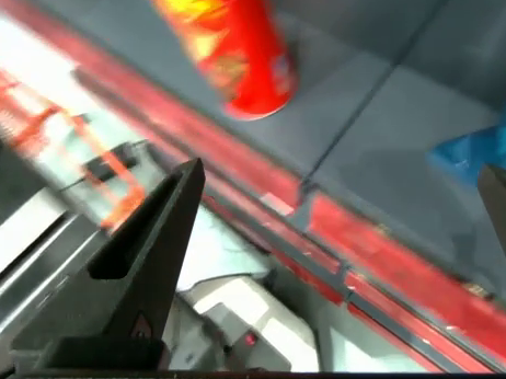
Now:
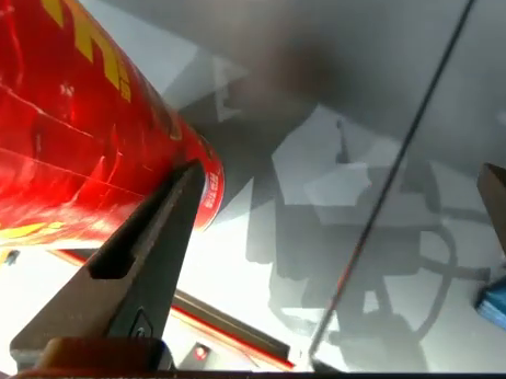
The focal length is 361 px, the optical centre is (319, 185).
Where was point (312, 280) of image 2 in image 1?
[318, 134]
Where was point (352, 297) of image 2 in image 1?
[342, 145]
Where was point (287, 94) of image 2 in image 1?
[323, 31]
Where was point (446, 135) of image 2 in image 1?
[426, 56]
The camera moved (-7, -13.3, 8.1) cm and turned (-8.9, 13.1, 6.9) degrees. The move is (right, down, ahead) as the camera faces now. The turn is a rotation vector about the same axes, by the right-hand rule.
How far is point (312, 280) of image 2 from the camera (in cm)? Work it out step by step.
In image 1: (318, 134)
Lens distortion: small
With the camera's turn undone = (318, 134) rotated by (8.9, -13.1, -6.9) degrees = (222, 78)
Shift in y = 78 - 280 = -202 px
Pixels from centre = 78 - 185 = -107 px
Depth = (focal length * move down - pixels from centre * move ahead) / shift = (361 * (-13.3) - (-107) * 8.1) / (-202) = (-4801.3 - (-866.7)) / (-202) = -3934.6 / (-202) = 19.5 cm
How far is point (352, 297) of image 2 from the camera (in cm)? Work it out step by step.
In image 1: (342, 145)
Lens distortion: small
With the camera's turn undone = (342, 145) rotated by (8.9, -13.1, -6.9) degrees = (250, 88)
Shift in y = 88 - 297 = -209 px
Pixels from centre = 88 - 185 = -97 px
Depth = (focal length * move down - pixels from centre * move ahead) / shift = (361 * (-13.3) - (-97) * 8.1) / (-209) = (-4801.3 - (-785.7)) / (-209) = -4015.6 / (-209) = 19.2 cm
